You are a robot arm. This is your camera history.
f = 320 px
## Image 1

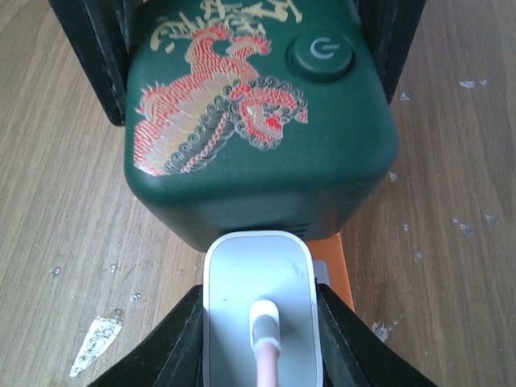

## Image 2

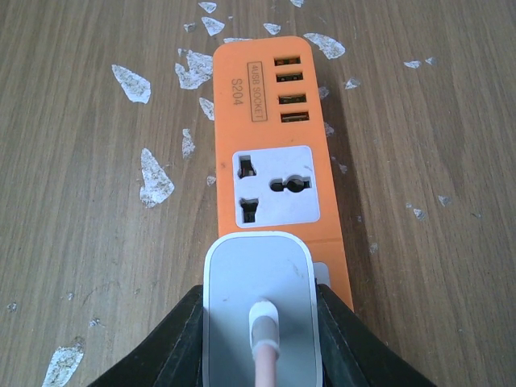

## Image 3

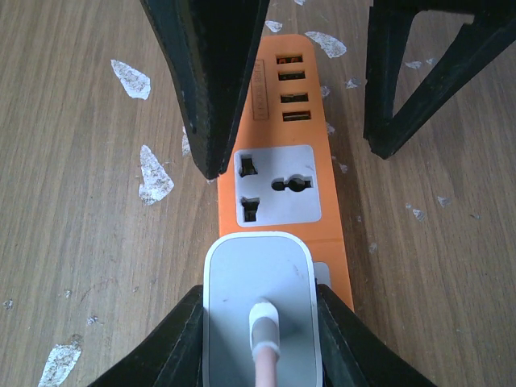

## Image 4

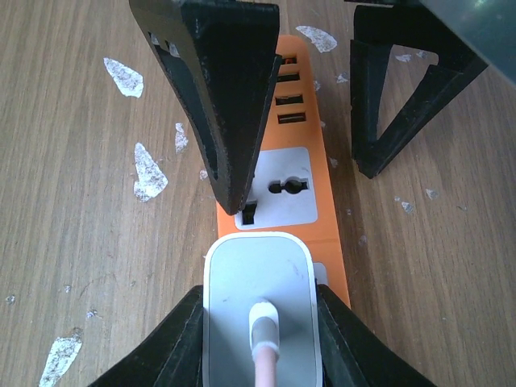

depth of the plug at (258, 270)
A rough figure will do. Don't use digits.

Eight centimetres

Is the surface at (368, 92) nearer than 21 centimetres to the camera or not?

Yep

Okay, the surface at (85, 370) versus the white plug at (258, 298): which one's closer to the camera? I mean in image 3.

The white plug at (258, 298)

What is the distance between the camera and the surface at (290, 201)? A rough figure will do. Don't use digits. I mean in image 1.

Seven centimetres

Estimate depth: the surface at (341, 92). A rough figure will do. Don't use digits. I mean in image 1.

Seven centimetres

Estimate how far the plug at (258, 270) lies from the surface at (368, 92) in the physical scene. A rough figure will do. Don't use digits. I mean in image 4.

Eleven centimetres

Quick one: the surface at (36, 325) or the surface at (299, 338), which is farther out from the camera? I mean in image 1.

The surface at (36, 325)

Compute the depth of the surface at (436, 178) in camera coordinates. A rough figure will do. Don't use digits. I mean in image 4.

Sixteen centimetres

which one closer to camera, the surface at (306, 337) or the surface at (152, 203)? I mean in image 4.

The surface at (306, 337)

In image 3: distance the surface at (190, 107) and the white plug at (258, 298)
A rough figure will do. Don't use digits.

Six centimetres

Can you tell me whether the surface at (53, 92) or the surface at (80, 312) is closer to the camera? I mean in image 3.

The surface at (80, 312)

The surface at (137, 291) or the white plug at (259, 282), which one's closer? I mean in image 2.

The white plug at (259, 282)

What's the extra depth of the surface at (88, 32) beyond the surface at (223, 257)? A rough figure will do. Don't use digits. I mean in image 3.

Twelve centimetres

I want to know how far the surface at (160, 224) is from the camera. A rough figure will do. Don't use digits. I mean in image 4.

Sixteen centimetres

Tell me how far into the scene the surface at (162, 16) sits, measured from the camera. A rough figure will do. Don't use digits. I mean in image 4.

Seven centimetres

